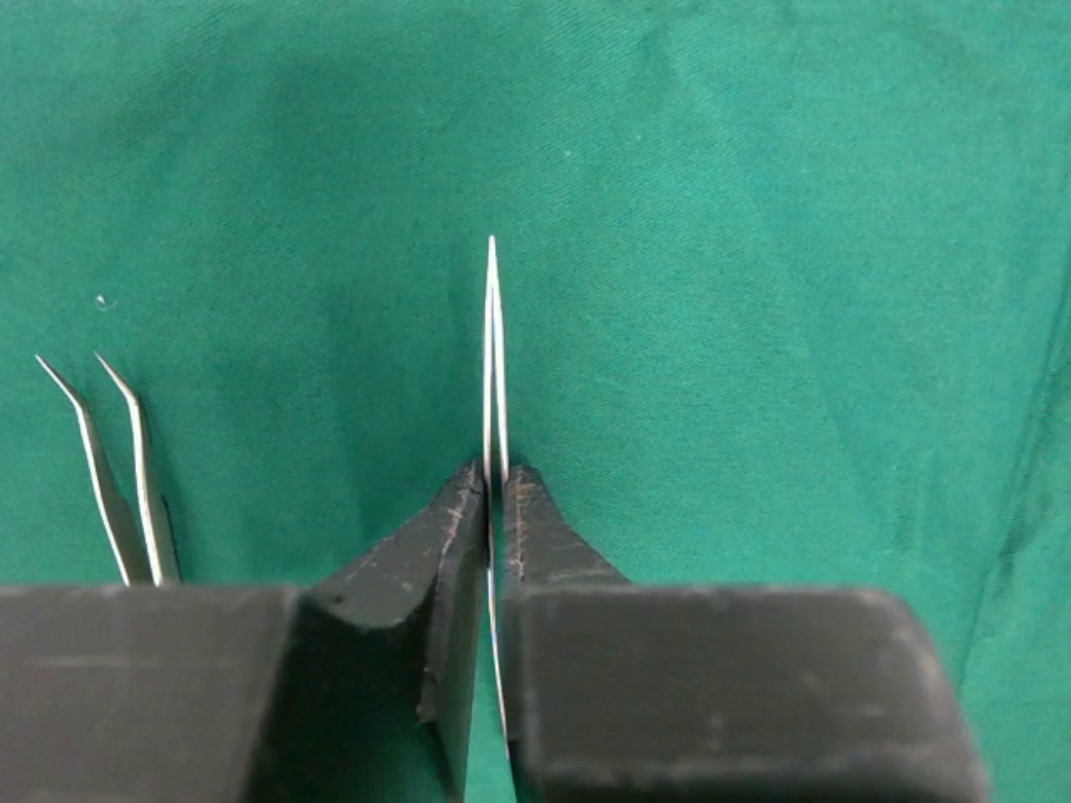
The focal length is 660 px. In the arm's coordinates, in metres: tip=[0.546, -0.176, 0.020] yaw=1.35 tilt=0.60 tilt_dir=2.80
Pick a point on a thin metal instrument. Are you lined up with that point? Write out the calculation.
Thin metal instrument: at (143, 552)
Where the gripper would land if lowered vertically: (499, 479)
Error right in the picture ≈ -0.083 m
Error up in the picture ≈ -0.017 m
Picture right, in the arm's axes = (cos(yaw), sin(yaw)) = (cos(1.35), sin(1.35)) = (0.219, 0.976)
Picture up, in the arm's axes = (-sin(yaw), cos(yaw)) = (-0.976, 0.219)
Move = error right × picture right + error up × picture up = -0.083 × (0.219, 0.976) + (-0.017) × (-0.976, 0.219) = (-0.002, -0.085) m
Target = tip + move = (0.546, -0.176) + (-0.002, -0.085) = (0.544, -0.261) m
Length of the move = √((-0.002)² + (-0.085)²) = 0.085 m
Lined up (within 0.02 m)? 0.085 ≥ 0.02, so no
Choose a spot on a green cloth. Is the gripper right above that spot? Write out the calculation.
Green cloth: at (778, 221)
Where the gripper would land if lowered vertically: (499, 479)
Error right in the picture ≈ 0.059 m
Error up in the picture ≈ 0.057 m
Picture right, in the arm's axes = (cos(yaw), sin(yaw)) = (cos(1.35), sin(1.35)) = (0.219, 0.976)
Picture up, in the arm's axes = (-sin(yaw), cos(yaw)) = (-0.976, 0.219)
Move = error right × picture right + error up × picture up = 0.059 × (0.219, 0.976) + 0.057 × (-0.976, 0.219) = (-0.043, 0.070) m
Target = tip + move = (0.546, -0.176) + (-0.043, 0.070) = (0.503, -0.106) m
Length of the move = √((-0.043)² + 0.070²) = 0.082 m
Lined up (within 0.02 m)? 0.082 ≥ 0.02, so no
